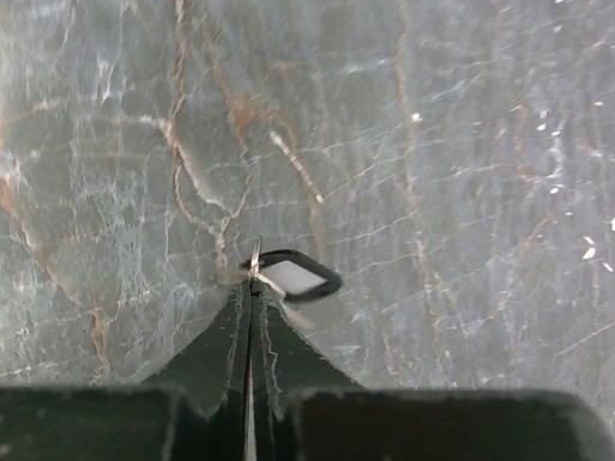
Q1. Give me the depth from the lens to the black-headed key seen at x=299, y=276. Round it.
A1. 7 in

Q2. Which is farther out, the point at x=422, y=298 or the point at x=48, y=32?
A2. The point at x=422, y=298

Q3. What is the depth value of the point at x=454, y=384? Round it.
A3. 9 in

